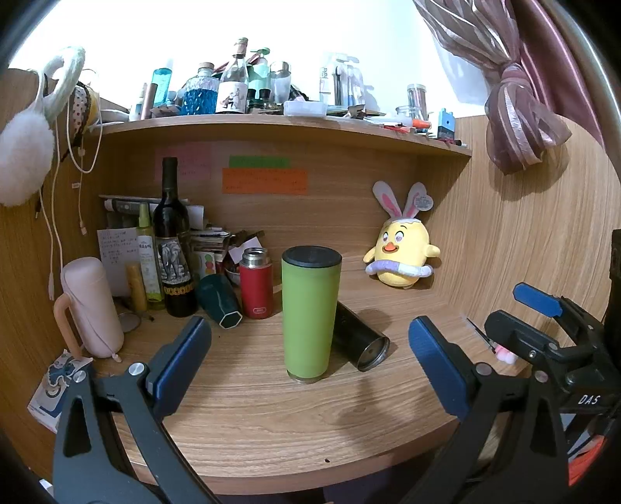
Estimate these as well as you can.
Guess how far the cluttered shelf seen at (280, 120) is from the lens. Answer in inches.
The cluttered shelf seen at (280, 120) sits about 12.4 in away.
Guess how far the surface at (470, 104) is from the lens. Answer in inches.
The surface at (470, 104) sits about 16.3 in away.
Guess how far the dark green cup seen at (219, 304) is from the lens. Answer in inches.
The dark green cup seen at (219, 304) sits about 14.9 in away.
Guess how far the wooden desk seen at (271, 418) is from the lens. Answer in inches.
The wooden desk seen at (271, 418) sits about 9.0 in away.
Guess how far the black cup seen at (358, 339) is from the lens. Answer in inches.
The black cup seen at (358, 339) sits about 12.5 in away.
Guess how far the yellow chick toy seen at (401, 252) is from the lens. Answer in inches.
The yellow chick toy seen at (401, 252) sits about 21.1 in away.
